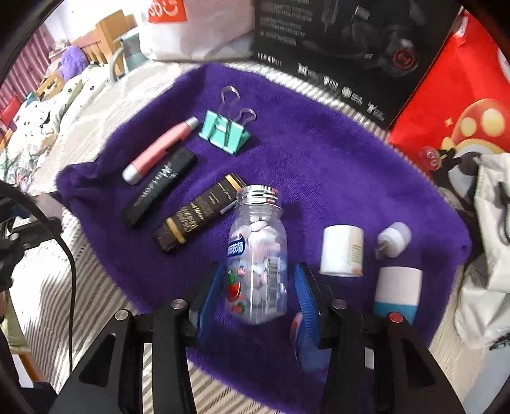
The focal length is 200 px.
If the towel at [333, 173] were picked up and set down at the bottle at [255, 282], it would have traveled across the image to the left.
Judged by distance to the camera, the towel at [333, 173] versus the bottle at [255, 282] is farther.
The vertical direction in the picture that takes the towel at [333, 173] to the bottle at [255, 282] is down.
